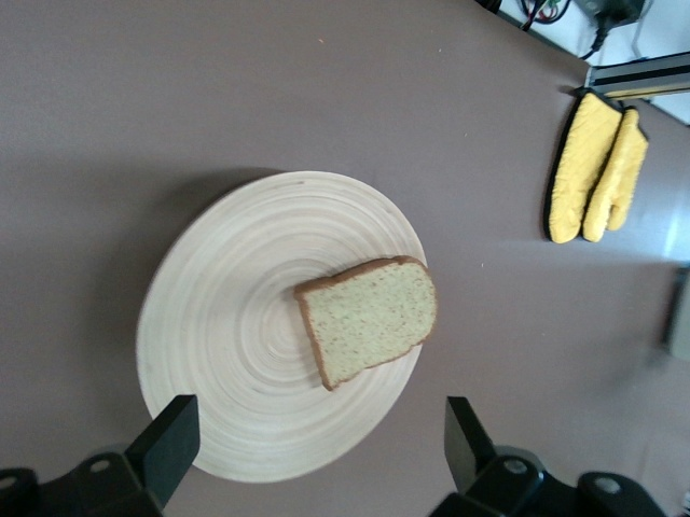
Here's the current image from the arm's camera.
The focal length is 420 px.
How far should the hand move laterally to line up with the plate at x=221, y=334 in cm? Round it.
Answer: About 10 centimeters left, I think.
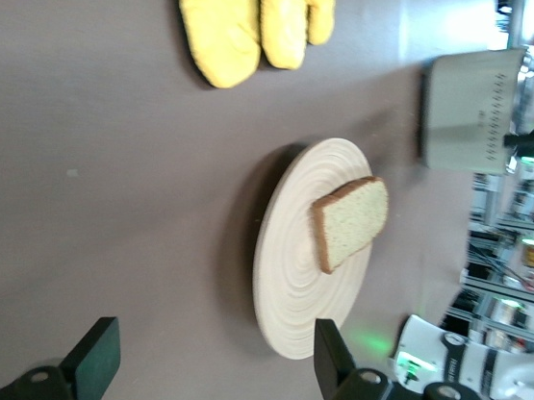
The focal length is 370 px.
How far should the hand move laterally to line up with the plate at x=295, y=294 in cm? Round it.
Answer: About 9 centimeters right, I think.
